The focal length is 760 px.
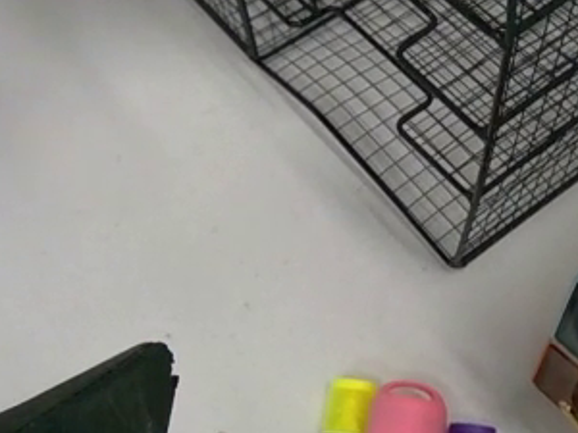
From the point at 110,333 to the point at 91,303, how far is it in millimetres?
25

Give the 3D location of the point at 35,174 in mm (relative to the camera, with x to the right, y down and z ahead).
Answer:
(-164, -27, 536)

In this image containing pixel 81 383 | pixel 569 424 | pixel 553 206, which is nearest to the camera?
pixel 81 383

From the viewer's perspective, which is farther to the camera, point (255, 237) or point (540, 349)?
point (255, 237)

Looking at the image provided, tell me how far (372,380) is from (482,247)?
0.350 ft

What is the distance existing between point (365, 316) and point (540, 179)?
143 millimetres

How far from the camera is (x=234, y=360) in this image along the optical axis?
1.474 feet

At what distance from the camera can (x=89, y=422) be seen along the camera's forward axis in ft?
0.39

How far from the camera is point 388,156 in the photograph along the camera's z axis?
19.75 inches

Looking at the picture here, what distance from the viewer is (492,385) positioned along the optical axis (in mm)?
416

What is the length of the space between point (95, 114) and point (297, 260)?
185 mm

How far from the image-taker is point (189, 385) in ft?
1.46

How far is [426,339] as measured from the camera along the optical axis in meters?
0.44

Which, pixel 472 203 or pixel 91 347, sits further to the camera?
pixel 91 347

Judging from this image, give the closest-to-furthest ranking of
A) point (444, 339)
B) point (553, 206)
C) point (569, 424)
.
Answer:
point (569, 424), point (444, 339), point (553, 206)

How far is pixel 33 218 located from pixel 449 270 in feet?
0.88

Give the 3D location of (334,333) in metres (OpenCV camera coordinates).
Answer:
(0.027, 0.069, 0.448)

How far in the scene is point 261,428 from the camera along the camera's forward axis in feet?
1.40

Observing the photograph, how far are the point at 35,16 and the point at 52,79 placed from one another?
2.56 inches

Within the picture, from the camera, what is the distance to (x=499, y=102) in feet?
1.05

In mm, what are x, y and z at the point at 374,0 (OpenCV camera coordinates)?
(64, -160, 570)

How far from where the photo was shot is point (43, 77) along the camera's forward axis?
22.72 inches
